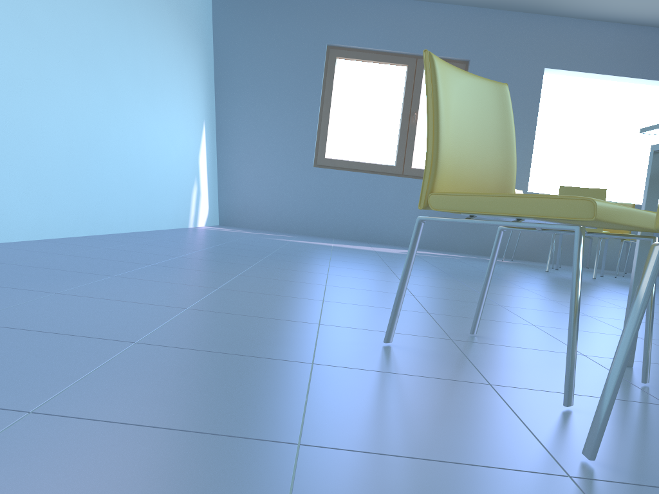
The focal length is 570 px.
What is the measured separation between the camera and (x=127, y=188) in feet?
11.9

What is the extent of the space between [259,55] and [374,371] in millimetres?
5282

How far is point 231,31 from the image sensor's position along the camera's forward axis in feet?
19.2

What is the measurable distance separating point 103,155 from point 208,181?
7.39ft

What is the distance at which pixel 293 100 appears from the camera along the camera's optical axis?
588 centimetres

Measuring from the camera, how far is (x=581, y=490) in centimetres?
70

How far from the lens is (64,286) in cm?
163

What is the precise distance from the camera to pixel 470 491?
2.19ft

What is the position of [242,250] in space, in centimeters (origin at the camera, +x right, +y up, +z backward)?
(-52, -2, -339)

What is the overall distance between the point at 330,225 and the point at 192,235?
81.4 inches

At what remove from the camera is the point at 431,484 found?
0.67 meters

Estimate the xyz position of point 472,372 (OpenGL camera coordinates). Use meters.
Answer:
(0.30, -0.26, -1.21)

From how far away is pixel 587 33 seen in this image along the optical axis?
5785 millimetres

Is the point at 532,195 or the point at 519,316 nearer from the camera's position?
the point at 532,195

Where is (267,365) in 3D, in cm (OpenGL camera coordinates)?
(-12, -22, -108)

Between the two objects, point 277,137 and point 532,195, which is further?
point 277,137

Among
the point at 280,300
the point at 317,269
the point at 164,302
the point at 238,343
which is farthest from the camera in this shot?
the point at 317,269

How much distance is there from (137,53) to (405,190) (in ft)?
10.2

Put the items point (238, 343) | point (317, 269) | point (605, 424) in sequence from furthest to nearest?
point (317, 269), point (238, 343), point (605, 424)

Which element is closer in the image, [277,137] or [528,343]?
[528,343]

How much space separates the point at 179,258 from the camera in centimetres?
261

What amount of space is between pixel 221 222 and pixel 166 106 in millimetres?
1930

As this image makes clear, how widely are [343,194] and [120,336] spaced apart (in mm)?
4855
